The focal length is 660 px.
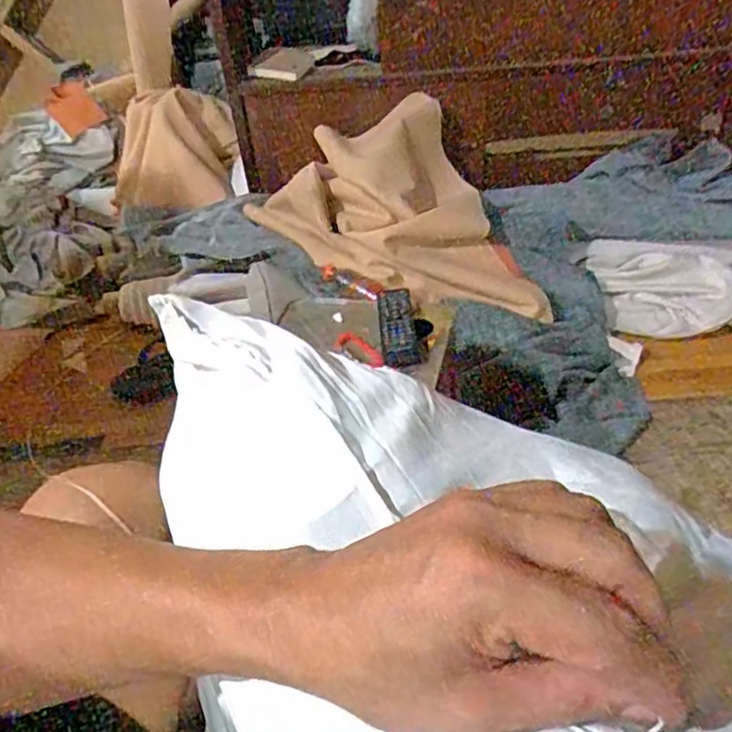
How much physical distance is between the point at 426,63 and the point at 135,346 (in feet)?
2.616

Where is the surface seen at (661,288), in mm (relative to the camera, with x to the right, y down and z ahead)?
(531, -139, 1185)

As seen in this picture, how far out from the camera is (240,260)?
4.051 feet

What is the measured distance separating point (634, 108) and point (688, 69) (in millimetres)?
104

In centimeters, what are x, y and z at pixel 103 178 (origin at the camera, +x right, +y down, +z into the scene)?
(-58.3, -41.6, 146.5)

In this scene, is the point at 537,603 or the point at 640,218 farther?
the point at 640,218

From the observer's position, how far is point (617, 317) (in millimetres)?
1162

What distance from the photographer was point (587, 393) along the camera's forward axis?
992 millimetres

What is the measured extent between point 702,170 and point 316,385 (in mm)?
1155

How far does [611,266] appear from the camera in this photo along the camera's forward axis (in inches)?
47.59

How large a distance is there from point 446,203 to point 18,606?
0.926 meters

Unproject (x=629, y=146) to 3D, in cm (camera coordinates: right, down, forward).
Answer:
(49.5, -41.2, 123.9)

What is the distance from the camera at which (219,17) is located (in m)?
1.482

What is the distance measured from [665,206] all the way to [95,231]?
115.7 cm

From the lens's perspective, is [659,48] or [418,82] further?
[418,82]

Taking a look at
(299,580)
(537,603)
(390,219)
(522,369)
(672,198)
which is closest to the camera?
(537,603)

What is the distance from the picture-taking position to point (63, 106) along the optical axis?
4.904ft

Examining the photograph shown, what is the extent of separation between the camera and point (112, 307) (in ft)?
4.404

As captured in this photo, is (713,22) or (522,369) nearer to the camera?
(522,369)

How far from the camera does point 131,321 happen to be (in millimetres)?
1350

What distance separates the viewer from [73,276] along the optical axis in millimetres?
1385

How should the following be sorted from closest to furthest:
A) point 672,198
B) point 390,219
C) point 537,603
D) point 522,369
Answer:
point 537,603, point 522,369, point 390,219, point 672,198

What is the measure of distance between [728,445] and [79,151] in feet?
4.590
